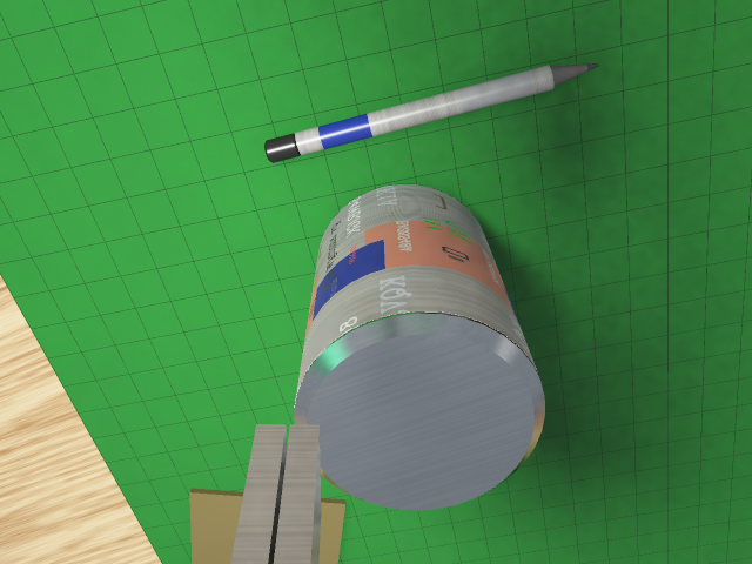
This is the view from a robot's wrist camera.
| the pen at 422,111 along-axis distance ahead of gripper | 159 mm |
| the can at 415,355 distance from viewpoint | 174 mm |
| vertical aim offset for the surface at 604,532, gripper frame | down 220 mm |
